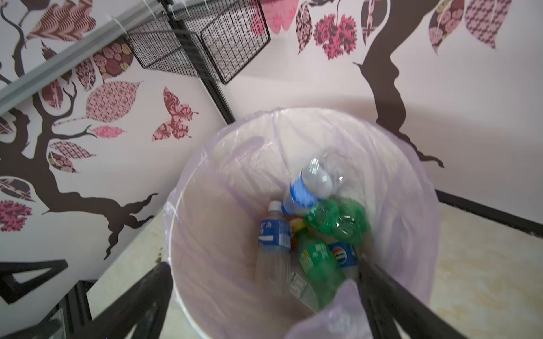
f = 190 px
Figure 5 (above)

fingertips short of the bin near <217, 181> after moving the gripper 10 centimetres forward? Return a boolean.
true
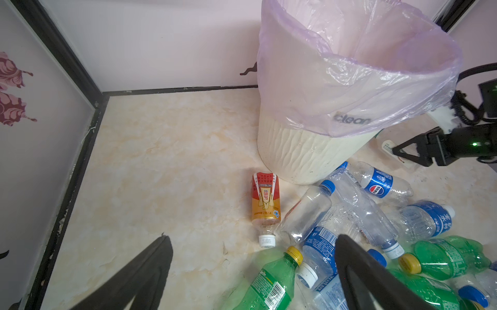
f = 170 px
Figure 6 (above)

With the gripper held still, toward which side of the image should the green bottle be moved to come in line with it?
left
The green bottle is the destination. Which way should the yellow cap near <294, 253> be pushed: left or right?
right
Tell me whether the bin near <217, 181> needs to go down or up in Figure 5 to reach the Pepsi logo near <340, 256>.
down
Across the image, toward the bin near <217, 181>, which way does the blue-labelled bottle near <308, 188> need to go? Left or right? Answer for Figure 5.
left
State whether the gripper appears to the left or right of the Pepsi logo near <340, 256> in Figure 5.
left
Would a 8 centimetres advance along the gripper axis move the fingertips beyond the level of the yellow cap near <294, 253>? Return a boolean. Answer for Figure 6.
false
